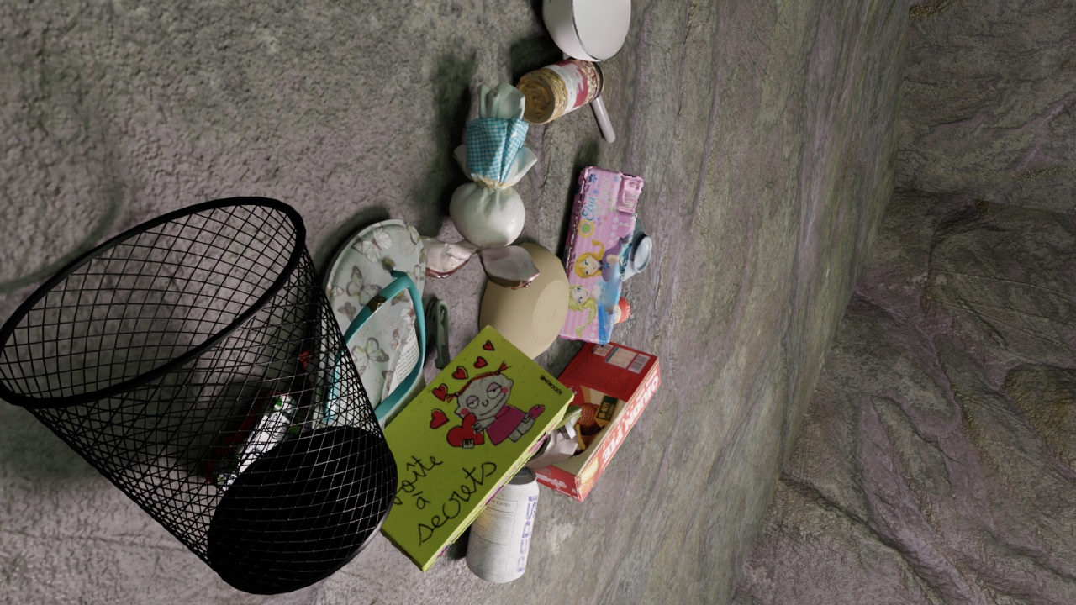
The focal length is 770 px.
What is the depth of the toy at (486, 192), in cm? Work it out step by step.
Edges: (504, 82), (506, 287)
Real size ≈ 20.8 cm
Size in the image = √((506 - 504)² + (287 - 82)²) = 205 px
Depth = focal length · real size / size in the image = 770 · 20.8 / 205 = 78.1 cm
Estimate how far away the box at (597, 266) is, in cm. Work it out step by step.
Edges: (612, 170), (581, 340)
Real size ≈ 22.5 cm
Size in the image = √((612 - 581)² + (340 - 170)²) = 173 px
Depth = focal length · real size / size in the image = 770 · 22.5 / 173 = 100.1 cm
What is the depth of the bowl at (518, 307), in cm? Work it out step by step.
Edges: (554, 253), (505, 338)
Real size ≈ 11.9 cm
Size in the image = √((554 - 505)² + (338 - 253)²) = 98 px
Depth = focal length · real size / size in the image = 770 · 11.9 / 98 = 93.5 cm
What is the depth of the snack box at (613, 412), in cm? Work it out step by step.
Edges: (632, 348), (543, 485)
Real size ≈ 22.8 cm
Size in the image = √((632 - 543)² + (485 - 348)²) = 163 px
Depth = focal length · real size / size in the image = 770 · 22.8 / 163 = 107.7 cm
